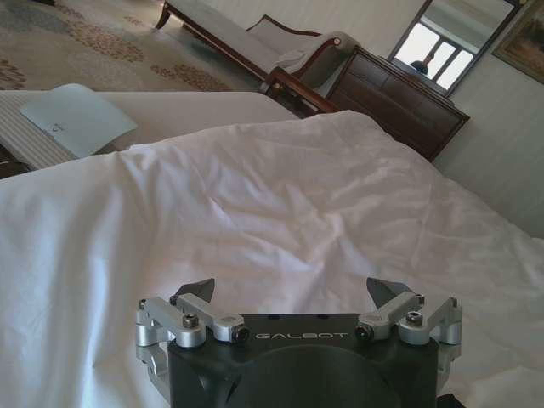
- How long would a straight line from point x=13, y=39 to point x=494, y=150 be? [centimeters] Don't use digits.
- three hundred seventy-four centimetres
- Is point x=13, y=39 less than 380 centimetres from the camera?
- yes
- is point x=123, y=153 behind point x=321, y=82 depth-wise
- no
